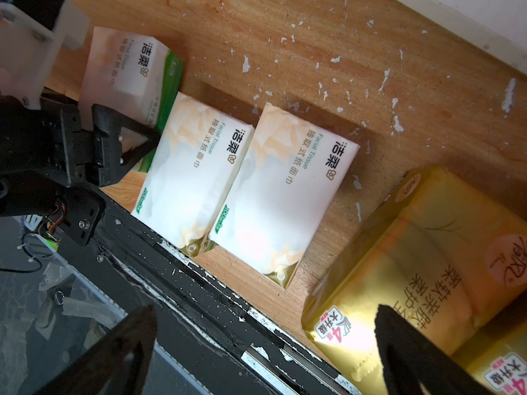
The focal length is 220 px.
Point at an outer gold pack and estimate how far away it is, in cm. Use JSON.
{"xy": [443, 257], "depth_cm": 14.3}
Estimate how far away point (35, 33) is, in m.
0.17
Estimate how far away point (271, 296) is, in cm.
25.4
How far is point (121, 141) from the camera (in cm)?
20.5
